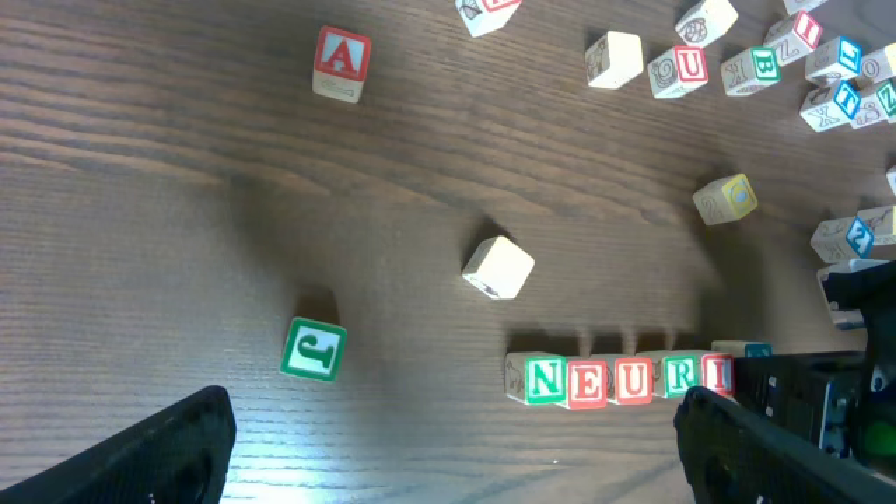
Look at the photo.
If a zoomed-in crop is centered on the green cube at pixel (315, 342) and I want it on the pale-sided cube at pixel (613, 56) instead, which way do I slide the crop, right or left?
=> right
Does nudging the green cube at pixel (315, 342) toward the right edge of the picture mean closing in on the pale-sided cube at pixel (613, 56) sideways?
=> yes
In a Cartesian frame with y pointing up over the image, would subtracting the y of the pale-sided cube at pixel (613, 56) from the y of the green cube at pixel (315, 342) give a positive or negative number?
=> negative
